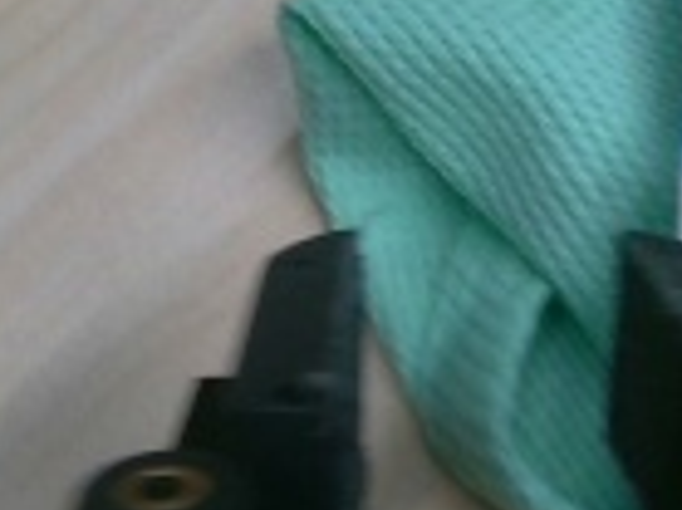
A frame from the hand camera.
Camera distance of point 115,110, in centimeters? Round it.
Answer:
about 15 centimeters
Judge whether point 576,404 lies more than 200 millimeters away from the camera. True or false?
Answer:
false
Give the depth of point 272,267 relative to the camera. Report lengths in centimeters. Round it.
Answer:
about 10 centimeters
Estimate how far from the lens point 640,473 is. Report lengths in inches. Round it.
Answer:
about 4 inches
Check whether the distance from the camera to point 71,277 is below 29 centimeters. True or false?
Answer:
true
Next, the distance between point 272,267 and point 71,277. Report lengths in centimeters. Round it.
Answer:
about 6 centimeters
